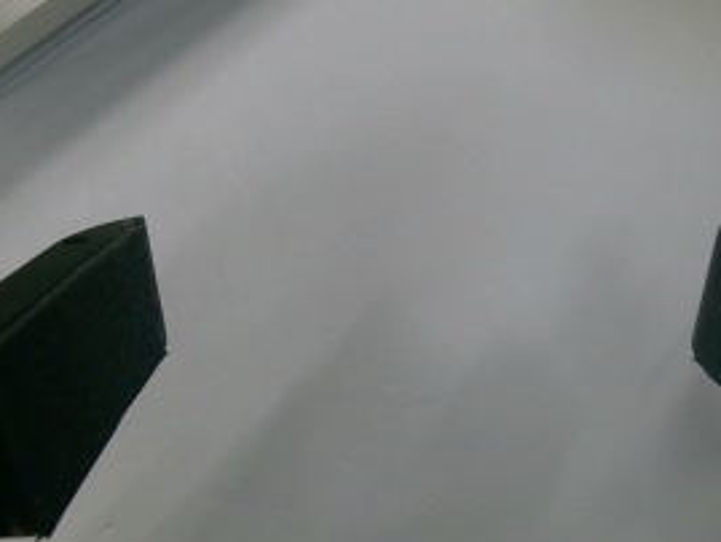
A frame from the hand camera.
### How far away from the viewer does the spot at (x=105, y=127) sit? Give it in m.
0.177 m

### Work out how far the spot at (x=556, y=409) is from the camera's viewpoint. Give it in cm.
11.9 cm

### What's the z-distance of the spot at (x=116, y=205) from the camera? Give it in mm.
163 mm

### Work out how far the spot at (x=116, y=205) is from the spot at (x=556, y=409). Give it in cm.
12.5 cm

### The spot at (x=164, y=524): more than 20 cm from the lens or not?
Nope

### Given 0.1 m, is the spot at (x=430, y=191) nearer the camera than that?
Nope

